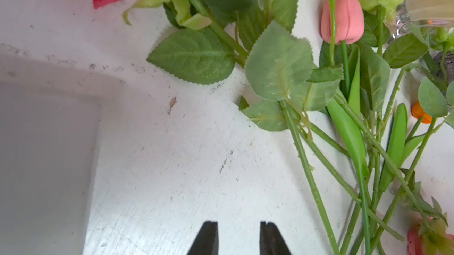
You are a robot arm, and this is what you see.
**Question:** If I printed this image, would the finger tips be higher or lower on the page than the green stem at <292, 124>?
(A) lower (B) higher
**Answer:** (A) lower

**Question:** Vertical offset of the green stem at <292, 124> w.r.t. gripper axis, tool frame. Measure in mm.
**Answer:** Up 3 mm.

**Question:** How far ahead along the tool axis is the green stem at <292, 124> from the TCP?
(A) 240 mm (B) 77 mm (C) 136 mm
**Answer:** (B) 77 mm

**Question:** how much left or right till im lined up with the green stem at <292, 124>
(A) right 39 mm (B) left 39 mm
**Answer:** (A) right 39 mm

